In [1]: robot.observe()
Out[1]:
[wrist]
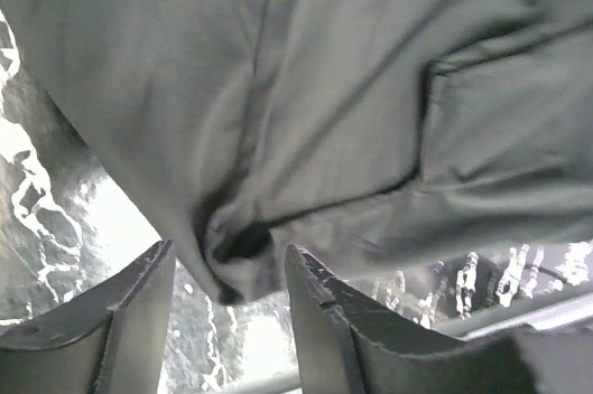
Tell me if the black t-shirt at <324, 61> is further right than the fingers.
yes

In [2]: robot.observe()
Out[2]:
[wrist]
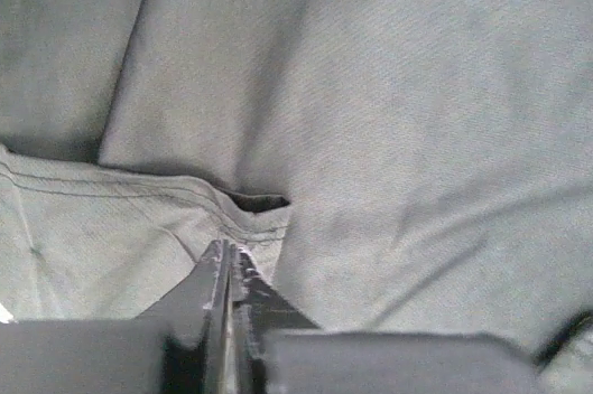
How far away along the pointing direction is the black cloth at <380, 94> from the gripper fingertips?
59 mm

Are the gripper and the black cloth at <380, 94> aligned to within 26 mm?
no

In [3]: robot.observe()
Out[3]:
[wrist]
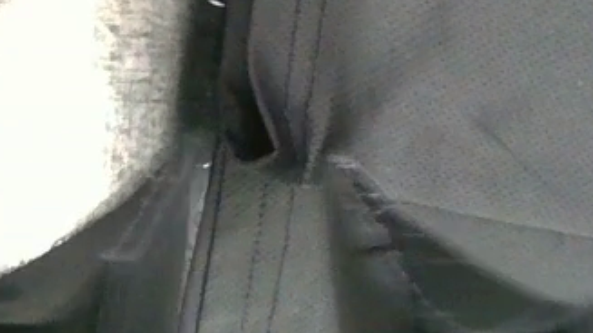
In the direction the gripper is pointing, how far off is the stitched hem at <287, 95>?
20 mm

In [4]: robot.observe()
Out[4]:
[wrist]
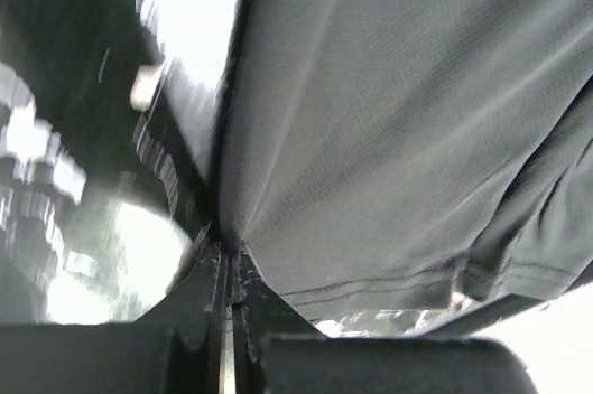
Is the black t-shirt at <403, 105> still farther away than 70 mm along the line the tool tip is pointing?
no

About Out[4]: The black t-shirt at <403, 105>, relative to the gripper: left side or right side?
right

